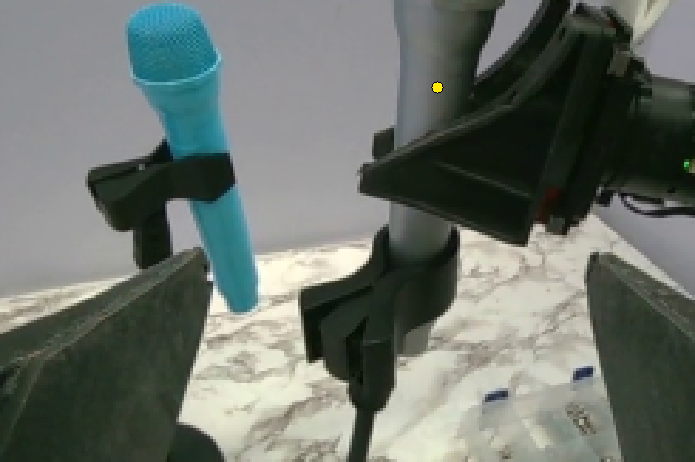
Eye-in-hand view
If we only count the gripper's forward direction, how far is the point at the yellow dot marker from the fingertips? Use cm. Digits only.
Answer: 13.1
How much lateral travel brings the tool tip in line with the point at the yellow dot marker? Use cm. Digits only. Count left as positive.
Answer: -1.3
